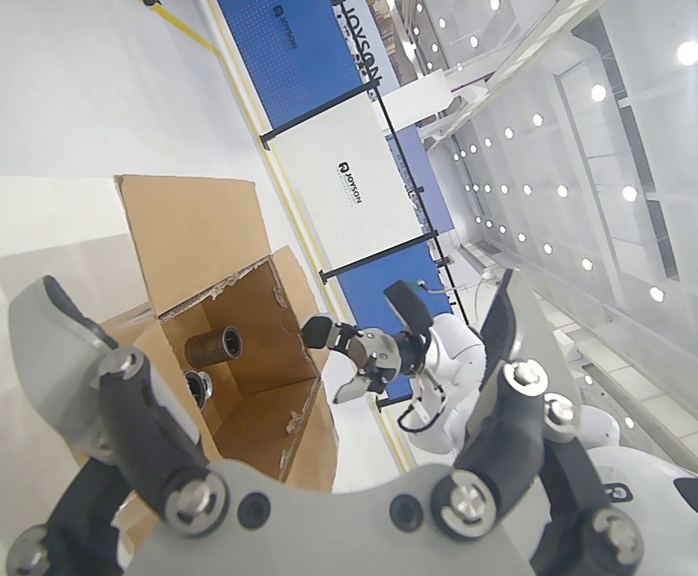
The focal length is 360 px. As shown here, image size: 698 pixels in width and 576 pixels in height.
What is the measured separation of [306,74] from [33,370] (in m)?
3.400

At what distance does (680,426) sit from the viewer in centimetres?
480.3

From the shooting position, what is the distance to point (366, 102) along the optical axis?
9.491ft

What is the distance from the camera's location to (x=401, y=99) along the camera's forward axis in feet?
17.569

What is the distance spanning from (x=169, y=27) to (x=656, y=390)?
291.69 inches

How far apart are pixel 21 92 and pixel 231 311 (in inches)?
48.18

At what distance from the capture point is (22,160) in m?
1.003

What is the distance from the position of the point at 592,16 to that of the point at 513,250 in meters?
4.134

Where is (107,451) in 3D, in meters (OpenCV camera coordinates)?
(-0.054, 0.037, 0.078)

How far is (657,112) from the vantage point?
402.1 cm

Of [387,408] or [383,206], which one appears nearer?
[383,206]

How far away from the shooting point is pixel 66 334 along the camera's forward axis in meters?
0.079

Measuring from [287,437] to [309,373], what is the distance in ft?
0.510

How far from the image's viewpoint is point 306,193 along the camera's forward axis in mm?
3184

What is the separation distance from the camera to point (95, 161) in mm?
1295

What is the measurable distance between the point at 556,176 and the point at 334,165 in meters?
4.731

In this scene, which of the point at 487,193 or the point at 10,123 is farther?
the point at 487,193

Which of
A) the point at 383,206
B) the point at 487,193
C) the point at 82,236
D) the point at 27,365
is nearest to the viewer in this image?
the point at 27,365

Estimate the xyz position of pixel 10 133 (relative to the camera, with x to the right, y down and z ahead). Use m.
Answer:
(-1.063, -0.480, 0.983)

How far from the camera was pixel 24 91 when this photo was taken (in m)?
1.057

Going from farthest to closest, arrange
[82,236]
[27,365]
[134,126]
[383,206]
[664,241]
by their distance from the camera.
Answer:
[664,241]
[383,206]
[134,126]
[82,236]
[27,365]

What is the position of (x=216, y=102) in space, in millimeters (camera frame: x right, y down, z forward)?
(-1001, -1405, 2536)

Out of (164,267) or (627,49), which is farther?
(627,49)
